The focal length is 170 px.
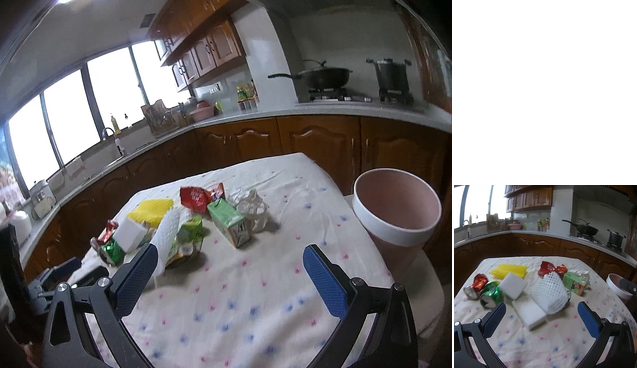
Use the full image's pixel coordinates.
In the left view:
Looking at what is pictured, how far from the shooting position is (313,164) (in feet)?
1.369

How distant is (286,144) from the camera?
89.1 cm

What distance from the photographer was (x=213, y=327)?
6.30 inches

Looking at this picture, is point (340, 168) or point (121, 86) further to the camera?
point (121, 86)

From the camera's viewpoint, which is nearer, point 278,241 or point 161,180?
point 278,241

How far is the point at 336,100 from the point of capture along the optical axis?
2.224 ft

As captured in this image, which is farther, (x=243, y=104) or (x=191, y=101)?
(x=191, y=101)

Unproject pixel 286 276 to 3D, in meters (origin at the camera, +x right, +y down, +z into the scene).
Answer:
(0.072, 0.104, 0.195)

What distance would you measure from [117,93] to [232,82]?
1.358 m

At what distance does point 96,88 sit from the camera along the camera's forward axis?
1306 millimetres

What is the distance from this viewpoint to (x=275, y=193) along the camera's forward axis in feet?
1.196

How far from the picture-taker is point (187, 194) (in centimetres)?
36.9

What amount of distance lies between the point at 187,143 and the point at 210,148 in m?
0.230

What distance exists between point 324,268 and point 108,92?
7.711ft

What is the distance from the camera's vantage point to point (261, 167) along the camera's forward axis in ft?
1.621

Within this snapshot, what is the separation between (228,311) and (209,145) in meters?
1.406

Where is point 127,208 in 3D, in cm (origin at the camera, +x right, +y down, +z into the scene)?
(-36.3, 5.0, 54.8)

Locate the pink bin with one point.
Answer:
(395, 215)
